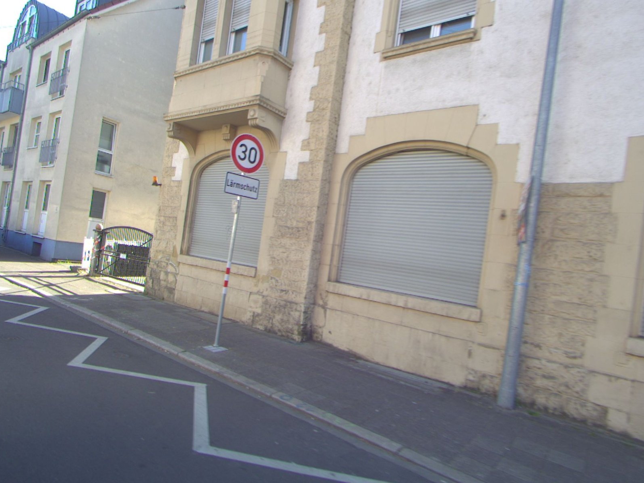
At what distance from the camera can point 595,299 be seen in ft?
16.1

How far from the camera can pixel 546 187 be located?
534 centimetres

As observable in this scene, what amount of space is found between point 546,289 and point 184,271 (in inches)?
293

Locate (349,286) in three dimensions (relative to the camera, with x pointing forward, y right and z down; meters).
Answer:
(7.05, 0.48, 0.77)

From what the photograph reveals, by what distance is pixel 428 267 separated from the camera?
20.9 ft

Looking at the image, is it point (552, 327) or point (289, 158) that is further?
point (289, 158)

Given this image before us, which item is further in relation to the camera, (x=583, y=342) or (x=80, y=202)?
(x=80, y=202)

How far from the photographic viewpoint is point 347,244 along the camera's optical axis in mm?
7315

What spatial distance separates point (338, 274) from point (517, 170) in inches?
131

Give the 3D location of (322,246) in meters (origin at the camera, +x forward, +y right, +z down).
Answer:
(7.40, 0.00, 0.10)

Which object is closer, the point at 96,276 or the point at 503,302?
the point at 503,302

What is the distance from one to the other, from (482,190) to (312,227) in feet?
9.42

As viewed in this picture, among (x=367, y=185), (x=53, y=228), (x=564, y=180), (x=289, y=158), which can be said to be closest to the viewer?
(x=564, y=180)

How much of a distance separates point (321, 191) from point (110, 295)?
621 centimetres

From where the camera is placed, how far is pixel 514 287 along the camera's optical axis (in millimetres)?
5431

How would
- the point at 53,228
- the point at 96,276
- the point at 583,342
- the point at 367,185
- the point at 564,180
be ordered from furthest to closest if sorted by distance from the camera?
the point at 53,228
the point at 96,276
the point at 367,185
the point at 564,180
the point at 583,342

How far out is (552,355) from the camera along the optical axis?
5059 mm

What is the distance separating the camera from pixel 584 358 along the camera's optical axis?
4.89 m

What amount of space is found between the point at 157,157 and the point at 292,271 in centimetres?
1289

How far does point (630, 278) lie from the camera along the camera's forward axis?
4.74 metres

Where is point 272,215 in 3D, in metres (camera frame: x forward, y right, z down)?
(7.83, -0.98, -0.50)

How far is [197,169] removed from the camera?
31.5 ft

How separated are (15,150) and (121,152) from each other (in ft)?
21.1
